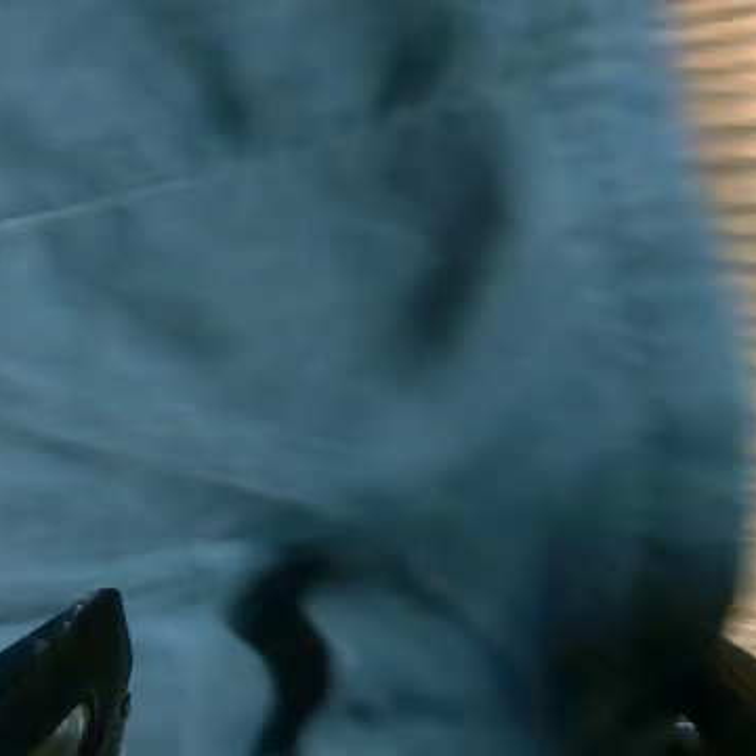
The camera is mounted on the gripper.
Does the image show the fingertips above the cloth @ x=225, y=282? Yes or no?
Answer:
no
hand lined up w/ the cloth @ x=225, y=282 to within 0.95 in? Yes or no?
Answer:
no
